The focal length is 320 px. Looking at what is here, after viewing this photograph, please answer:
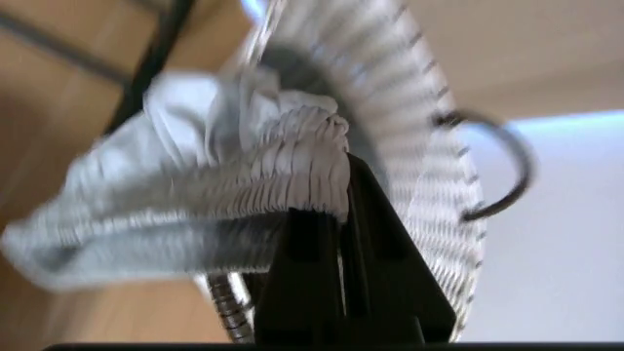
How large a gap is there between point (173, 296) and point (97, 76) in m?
0.422

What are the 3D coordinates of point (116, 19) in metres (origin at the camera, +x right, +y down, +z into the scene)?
(-0.326, -0.266, 0.522)

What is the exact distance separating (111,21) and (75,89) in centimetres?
12.7

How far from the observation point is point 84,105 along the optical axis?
513 mm

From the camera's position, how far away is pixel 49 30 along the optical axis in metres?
0.479

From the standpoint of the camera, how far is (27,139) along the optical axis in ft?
1.571

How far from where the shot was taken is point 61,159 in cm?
50.4

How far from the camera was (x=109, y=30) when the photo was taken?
52.0cm

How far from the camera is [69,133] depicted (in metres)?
0.506

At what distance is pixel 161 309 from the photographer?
0.606 m

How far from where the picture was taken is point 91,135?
1.715ft

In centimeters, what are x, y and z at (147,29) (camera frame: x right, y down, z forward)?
(-28.6, -25.9, 54.9)

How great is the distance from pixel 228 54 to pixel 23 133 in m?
0.369

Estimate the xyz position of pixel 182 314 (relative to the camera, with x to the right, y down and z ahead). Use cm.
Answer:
(-25.4, 27.4, 62.4)

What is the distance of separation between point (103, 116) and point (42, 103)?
82mm

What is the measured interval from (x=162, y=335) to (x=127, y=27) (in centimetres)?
57.1

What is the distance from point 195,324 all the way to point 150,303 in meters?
0.101

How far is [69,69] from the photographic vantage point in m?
0.498
